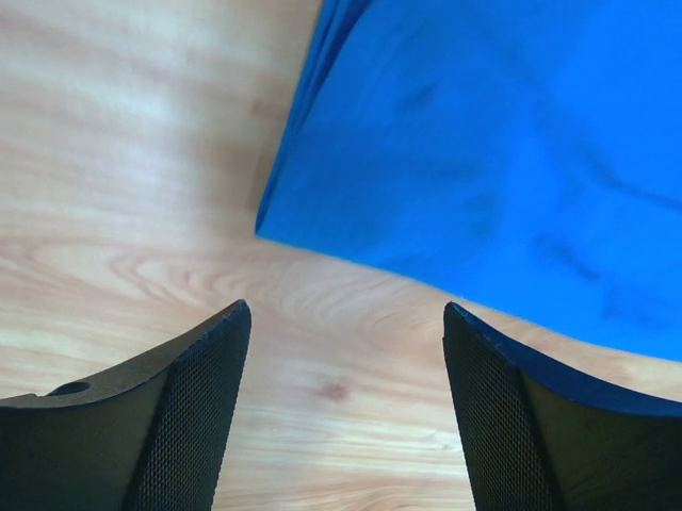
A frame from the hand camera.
> Distance the end effector must still advance to draw level with the blue t-shirt at column 490, row 160? Tell me briefly. If it isn't there, say 'n/a'.
Around 3.0 inches forward.
